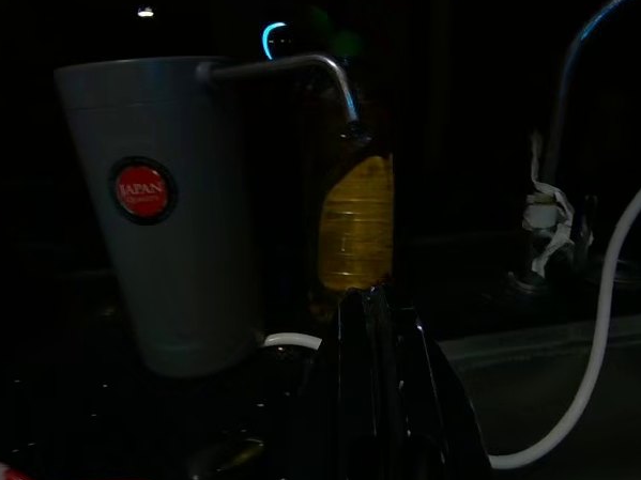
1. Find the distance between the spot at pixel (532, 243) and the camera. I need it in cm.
Roughly 42.9 cm from the viewpoint.
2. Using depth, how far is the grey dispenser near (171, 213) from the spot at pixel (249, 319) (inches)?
It's about 4.4 in.
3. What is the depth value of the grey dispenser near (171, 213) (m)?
The depth is 0.291 m.
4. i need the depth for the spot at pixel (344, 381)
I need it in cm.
Close to 7.4 cm.
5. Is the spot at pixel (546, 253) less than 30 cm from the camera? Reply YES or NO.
NO
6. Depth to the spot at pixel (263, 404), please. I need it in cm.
Approximately 31.6 cm.
